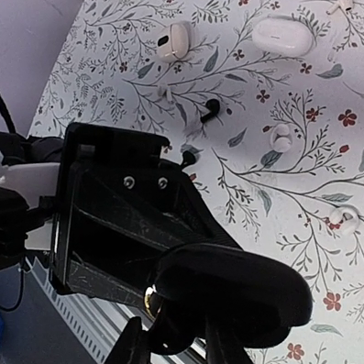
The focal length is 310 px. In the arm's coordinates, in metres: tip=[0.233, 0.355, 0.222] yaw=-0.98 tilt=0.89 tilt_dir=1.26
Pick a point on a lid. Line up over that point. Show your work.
Lid: pixel (244, 293)
Going straight down, the gripper lands at: (175, 328)
Error right in the picture: about 0.023 m
Error up in the picture: about 0.013 m
Picture right, in the arm's axes = (cos(yaw), sin(yaw)) = (cos(-0.98), sin(-0.98)) = (0.557, -0.830)
Picture up, in the arm's axes = (-sin(yaw), cos(yaw)) = (0.830, 0.557)
Move = error right * picture right + error up * picture up = 0.023 * (0.557, -0.830) + 0.013 * (0.830, 0.557) = (0.024, -0.012) m
New position = tip + move = (0.233, 0.355) + (0.024, -0.012) = (0.257, 0.343) m
Length of the move = sqrt(0.024^2 + (-0.012)^2) = 0.027 m
Lined up to begin with (within 0.02 m)? 0.027 >= 0.02, so no
